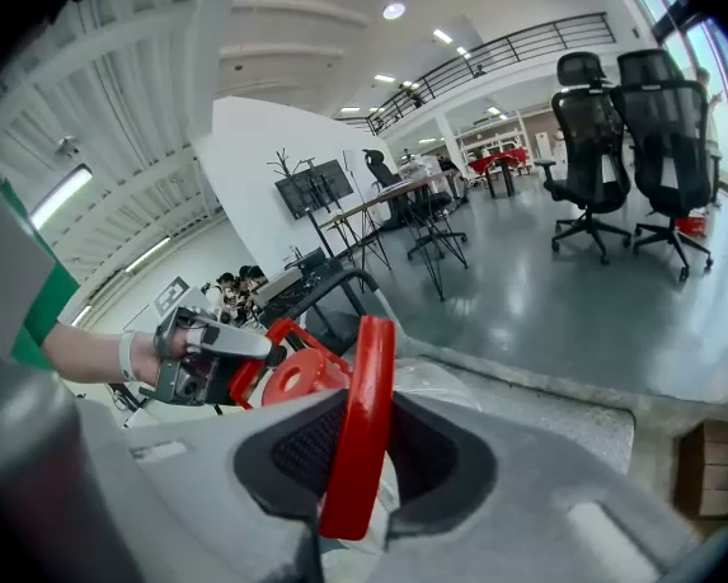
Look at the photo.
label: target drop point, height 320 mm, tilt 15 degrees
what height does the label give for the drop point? 320 mm
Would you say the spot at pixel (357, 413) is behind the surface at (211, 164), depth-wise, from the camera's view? no
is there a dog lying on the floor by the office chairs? no, there isn't
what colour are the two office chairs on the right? black
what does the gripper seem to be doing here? gripping a red object
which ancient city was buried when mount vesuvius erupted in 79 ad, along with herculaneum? pompeii
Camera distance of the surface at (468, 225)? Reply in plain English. I'd say 2.18m.
